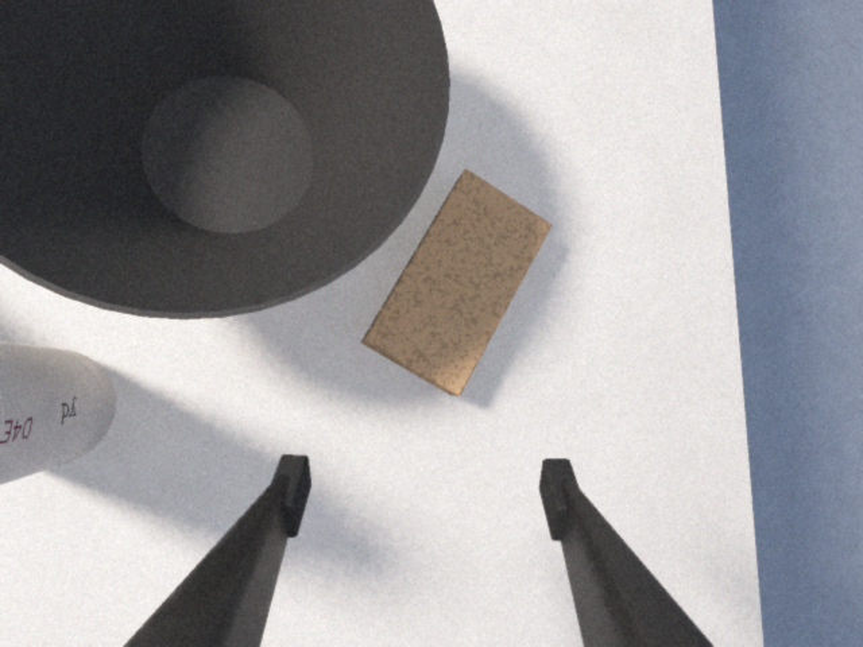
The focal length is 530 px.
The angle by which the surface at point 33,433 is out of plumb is 0°.
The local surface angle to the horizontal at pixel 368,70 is 59°.
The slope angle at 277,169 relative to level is 0°.
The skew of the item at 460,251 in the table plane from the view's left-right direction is 60°.
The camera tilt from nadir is 13°.
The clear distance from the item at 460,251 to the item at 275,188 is 38 mm.
